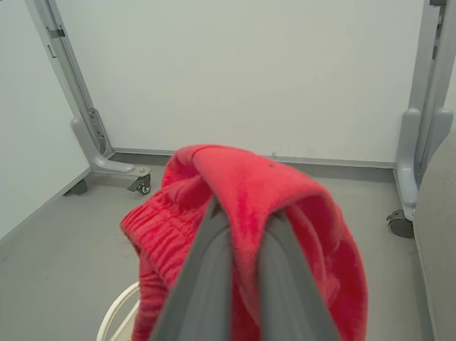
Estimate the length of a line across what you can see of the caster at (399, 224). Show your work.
Actual size ~ 6.6 cm
Edge pixels: (391, 214), (411, 238)
Size in the image = sqrt((411 - 391)**2 + (238 - 214)**2) = 31 px
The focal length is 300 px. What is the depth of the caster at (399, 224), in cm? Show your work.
Depth = focal length * actual size / size in the image = 300 * 6.6 / 31 = 63.9 cm
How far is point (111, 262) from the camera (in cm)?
74.2
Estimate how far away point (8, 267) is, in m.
0.778
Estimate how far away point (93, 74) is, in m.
0.955
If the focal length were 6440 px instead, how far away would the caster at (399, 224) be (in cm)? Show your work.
Depth = focal length * actual size / size in the image = 6440 * 6.6 / 31 = 1371.1 cm
